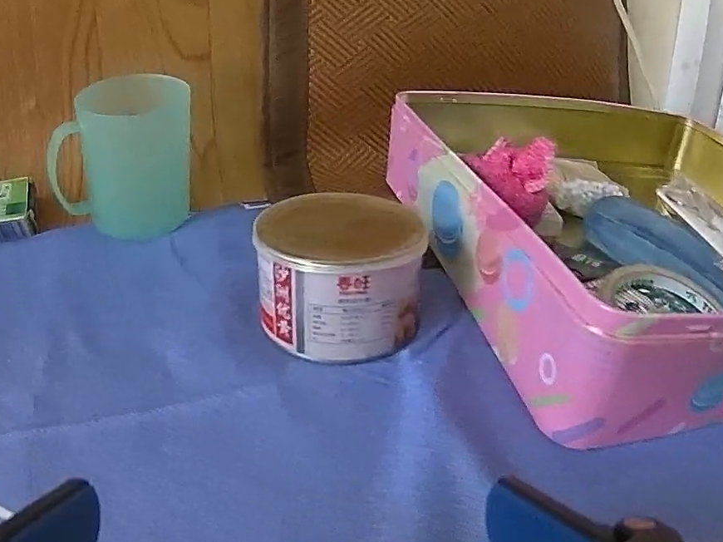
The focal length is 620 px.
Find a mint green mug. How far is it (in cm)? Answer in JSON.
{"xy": [129, 156], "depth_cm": 37.0}
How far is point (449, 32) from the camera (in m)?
0.447
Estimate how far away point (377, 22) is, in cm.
43.1
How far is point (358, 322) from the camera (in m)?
0.279
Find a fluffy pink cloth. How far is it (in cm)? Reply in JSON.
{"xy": [517, 169], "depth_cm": 32.8}
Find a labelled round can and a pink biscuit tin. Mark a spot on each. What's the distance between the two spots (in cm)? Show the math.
Labelled round can: at (341, 277), depth ≈ 26.5 cm
Pink biscuit tin: at (694, 352), depth ≈ 21.2 cm
Difference in the image plane ≈ 14.4 cm
Depth difference = 26.5 − 21.2 = 5.3 cm
Total distance = √(difference in the image plane² + depth difference²) = √(14.4² + 5.3²) = 15.3 cm
